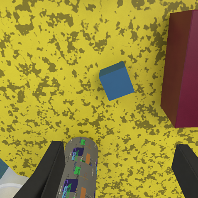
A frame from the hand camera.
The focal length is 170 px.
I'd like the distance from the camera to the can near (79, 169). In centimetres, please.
20.7 cm or so.
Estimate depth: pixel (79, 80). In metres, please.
0.234 m or so.
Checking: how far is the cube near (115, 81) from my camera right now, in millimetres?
Around 198 mm.
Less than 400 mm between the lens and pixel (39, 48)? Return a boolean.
True
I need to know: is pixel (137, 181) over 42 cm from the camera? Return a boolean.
False
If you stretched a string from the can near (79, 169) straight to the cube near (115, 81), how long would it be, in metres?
Straight line: 0.116 m.
